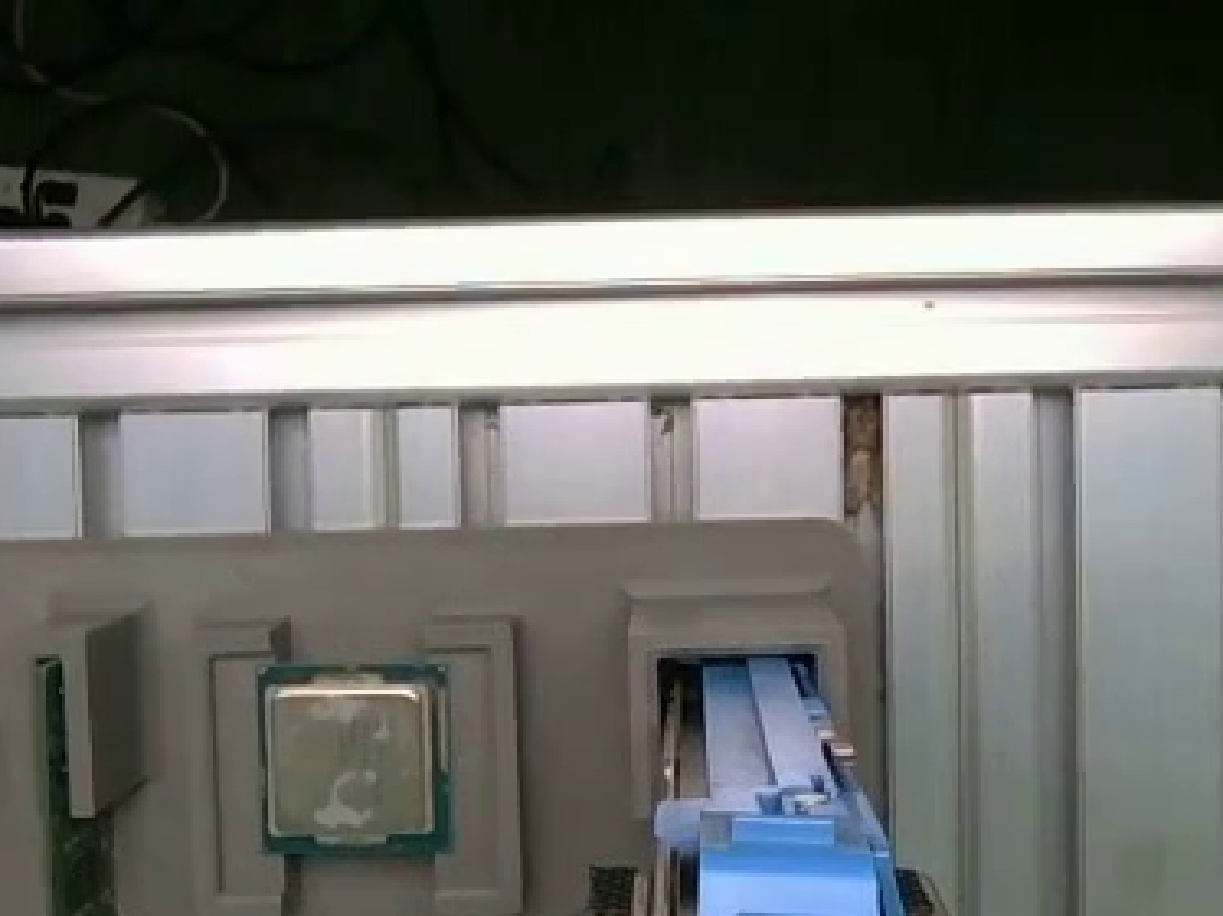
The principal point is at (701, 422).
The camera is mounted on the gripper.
1. Locate the processor chip in 3D relative to the camera. Output x, y, z in centimetres, where the axes are x right, y down, z forward.
(-6.7, 6.0, 25.0)
